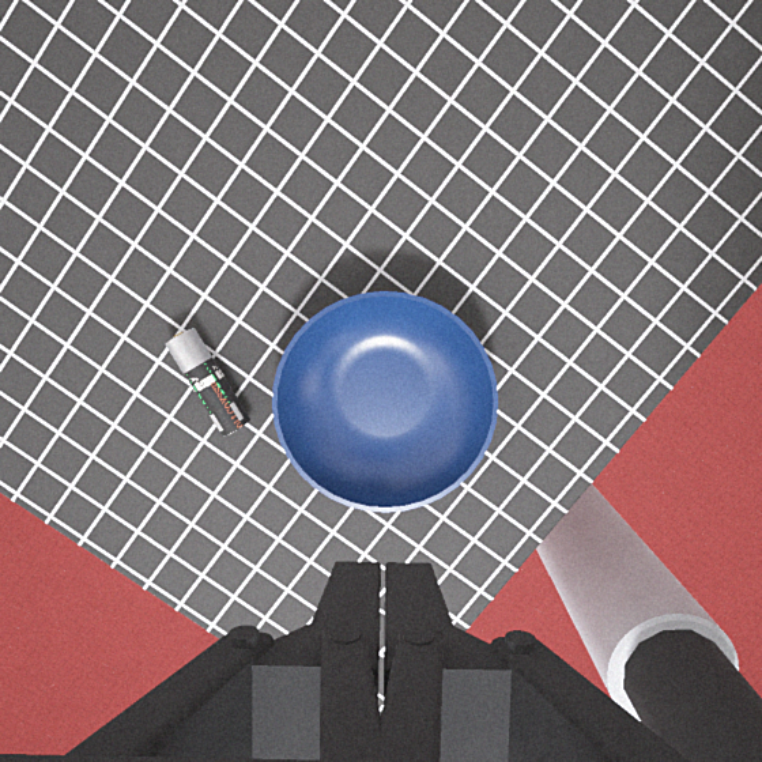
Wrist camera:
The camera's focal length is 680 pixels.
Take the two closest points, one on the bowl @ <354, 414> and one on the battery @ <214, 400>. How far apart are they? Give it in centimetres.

2.7

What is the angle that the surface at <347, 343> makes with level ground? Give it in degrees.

30

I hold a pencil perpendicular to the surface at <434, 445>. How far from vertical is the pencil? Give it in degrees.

35

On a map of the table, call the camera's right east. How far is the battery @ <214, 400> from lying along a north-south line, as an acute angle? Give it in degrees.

32

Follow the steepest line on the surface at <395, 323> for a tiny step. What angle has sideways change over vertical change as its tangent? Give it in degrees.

52

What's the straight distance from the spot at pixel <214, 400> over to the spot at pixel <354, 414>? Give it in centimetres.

9.1

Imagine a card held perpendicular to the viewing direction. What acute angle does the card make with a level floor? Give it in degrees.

11

